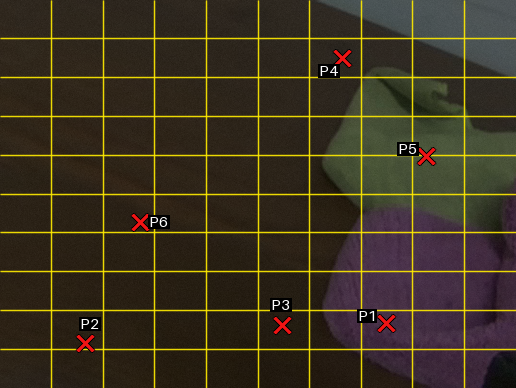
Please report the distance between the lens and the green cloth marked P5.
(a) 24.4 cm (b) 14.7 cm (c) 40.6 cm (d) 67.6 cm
c

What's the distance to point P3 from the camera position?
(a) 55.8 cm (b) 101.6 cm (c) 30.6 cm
c

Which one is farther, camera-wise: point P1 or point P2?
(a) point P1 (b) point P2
a

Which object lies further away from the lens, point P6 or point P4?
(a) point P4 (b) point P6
a

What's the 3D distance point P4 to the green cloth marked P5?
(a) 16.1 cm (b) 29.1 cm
a

